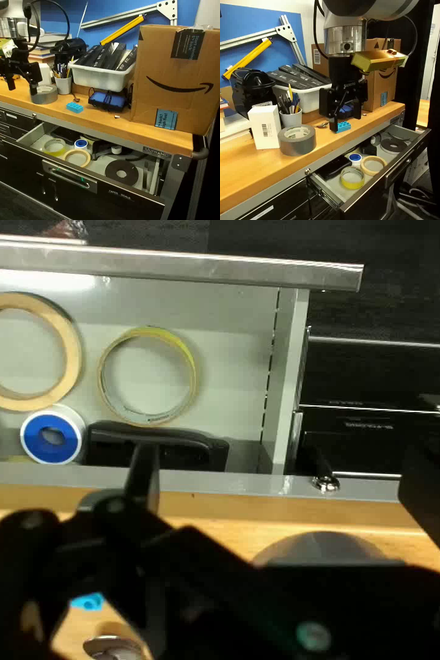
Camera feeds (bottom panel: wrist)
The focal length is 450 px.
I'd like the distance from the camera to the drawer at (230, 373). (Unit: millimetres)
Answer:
385 millimetres
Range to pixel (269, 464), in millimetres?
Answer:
380 millimetres
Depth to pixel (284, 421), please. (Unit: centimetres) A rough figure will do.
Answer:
36 centimetres
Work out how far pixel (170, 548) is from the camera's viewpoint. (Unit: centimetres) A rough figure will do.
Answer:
9 centimetres
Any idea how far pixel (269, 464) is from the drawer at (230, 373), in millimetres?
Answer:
85 millimetres
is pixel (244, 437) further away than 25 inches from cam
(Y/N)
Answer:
N
